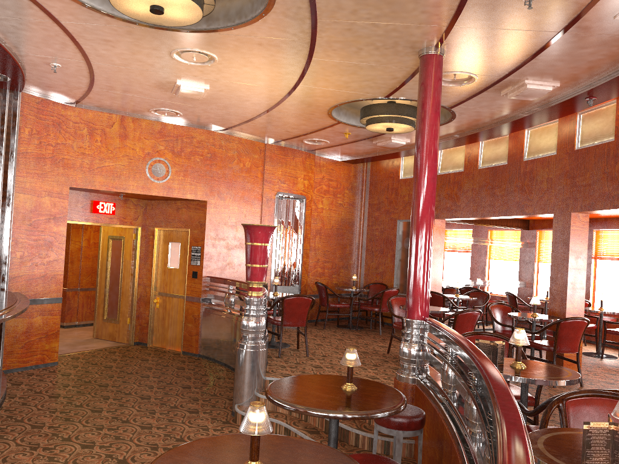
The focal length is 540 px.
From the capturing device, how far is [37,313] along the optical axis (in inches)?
278

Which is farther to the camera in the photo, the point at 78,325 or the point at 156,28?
the point at 78,325

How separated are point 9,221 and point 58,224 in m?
0.68

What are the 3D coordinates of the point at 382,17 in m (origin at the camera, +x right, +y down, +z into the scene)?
(0.56, -1.70, 4.11)

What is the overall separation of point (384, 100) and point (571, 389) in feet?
13.5

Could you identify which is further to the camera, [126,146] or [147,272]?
[147,272]

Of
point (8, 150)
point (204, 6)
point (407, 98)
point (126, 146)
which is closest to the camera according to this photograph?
point (204, 6)

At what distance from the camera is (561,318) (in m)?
6.66

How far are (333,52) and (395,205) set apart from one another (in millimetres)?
5802

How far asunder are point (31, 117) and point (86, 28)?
2.76 m

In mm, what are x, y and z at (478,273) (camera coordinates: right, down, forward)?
(3244, 652, 10293)

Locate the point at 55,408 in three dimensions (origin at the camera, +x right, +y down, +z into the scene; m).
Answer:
(-2.62, 1.74, 5.52)

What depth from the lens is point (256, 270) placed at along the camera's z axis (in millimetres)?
5619

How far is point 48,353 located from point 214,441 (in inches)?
231

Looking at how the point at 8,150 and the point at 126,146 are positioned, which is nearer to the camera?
the point at 8,150

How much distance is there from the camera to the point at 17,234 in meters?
6.80

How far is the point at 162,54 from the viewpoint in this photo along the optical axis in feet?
17.1

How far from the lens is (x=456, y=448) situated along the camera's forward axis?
10.1ft

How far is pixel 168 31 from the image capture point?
4.63 meters

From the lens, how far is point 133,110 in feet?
24.9

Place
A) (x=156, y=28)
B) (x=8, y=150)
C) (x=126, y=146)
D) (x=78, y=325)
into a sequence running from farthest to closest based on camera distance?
(x=78, y=325)
(x=126, y=146)
(x=8, y=150)
(x=156, y=28)

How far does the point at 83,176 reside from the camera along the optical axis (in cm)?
746

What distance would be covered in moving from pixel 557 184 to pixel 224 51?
4626 mm
